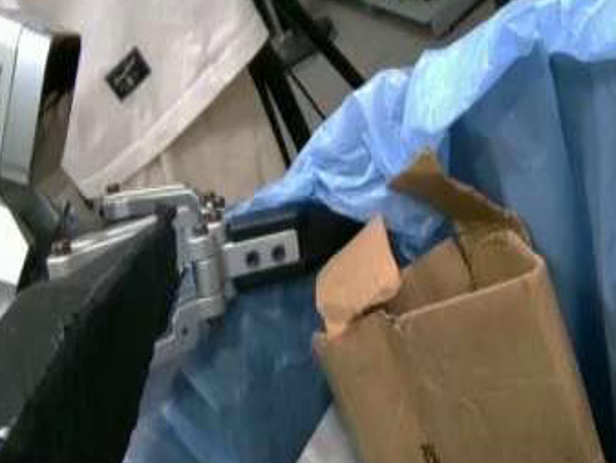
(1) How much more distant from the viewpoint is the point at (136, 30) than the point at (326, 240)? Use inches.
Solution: 21.9 in.
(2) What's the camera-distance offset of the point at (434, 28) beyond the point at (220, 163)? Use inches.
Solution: 71.6 in.
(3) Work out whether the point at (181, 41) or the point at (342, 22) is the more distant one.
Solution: The point at (342, 22).
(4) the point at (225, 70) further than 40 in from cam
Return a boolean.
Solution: False
